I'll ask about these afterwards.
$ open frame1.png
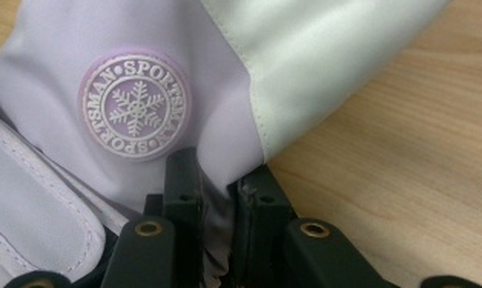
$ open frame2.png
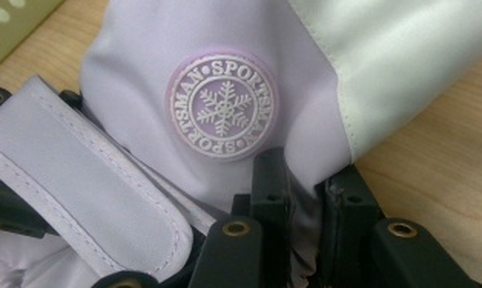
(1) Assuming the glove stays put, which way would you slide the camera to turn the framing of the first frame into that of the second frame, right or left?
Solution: left
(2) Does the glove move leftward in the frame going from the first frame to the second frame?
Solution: no
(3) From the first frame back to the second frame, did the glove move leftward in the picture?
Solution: no
